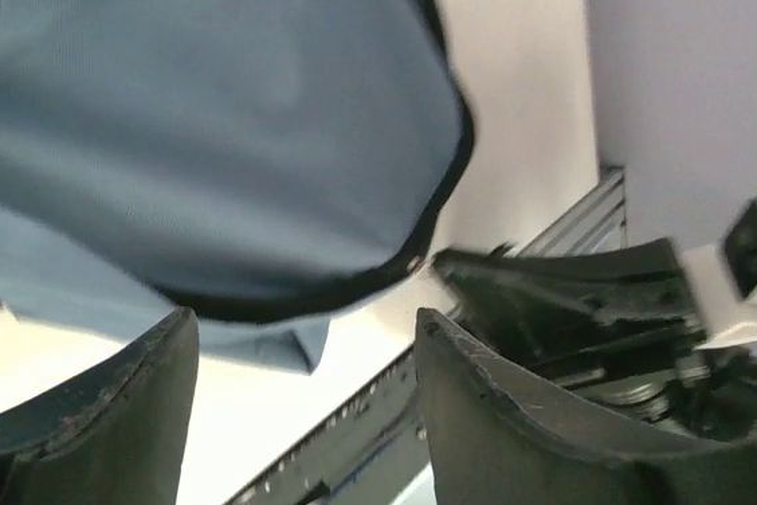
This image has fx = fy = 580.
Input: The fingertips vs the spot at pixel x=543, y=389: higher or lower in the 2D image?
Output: Higher
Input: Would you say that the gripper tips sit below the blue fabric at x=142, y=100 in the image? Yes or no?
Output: Yes
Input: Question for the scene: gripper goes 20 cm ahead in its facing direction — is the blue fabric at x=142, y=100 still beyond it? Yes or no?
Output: No
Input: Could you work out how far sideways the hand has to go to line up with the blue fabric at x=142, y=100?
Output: Left: 7.0 cm
